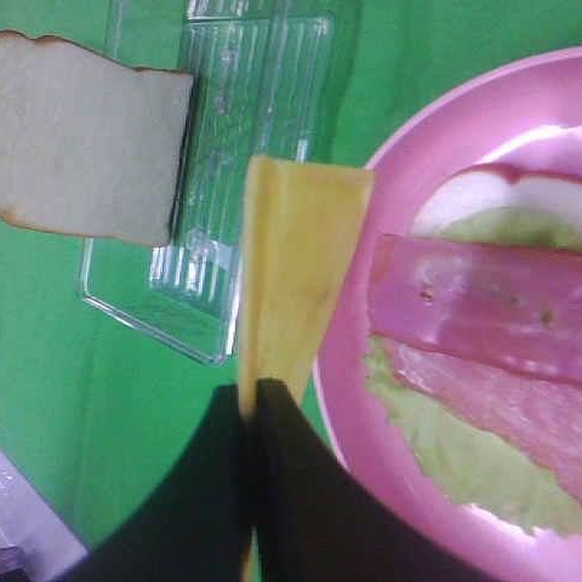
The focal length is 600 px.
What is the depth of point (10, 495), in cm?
109.6
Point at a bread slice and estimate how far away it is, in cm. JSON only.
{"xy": [62, 136], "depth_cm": 32.4}
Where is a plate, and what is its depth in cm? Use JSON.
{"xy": [547, 112], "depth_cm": 22.0}
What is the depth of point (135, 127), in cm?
34.8
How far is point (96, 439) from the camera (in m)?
0.447
